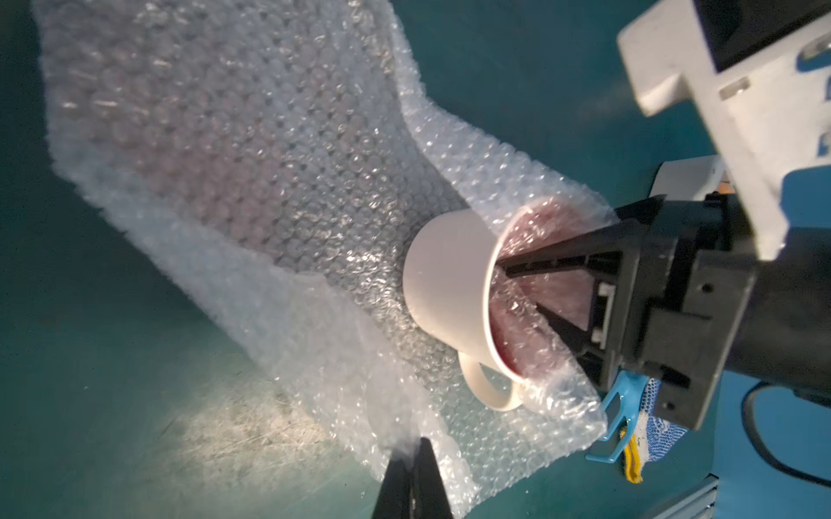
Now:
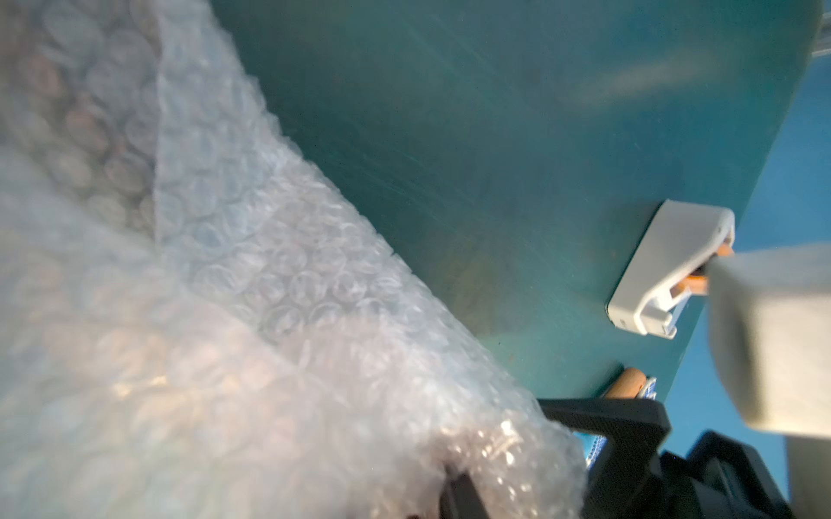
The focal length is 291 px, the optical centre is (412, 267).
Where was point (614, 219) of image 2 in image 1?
[621, 167]
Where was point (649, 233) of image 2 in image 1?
[656, 180]
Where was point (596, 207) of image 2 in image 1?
[602, 156]
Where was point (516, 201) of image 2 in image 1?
[535, 147]
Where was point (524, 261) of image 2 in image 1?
hidden
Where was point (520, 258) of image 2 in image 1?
hidden
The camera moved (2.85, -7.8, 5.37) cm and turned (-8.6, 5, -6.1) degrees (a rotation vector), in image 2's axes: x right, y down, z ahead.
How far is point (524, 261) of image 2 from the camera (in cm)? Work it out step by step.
In image 1: hidden, so can't triangulate
Depth ≈ 19.1 cm
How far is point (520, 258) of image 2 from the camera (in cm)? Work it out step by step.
In image 1: hidden, so can't triangulate
Depth ≈ 18.9 cm
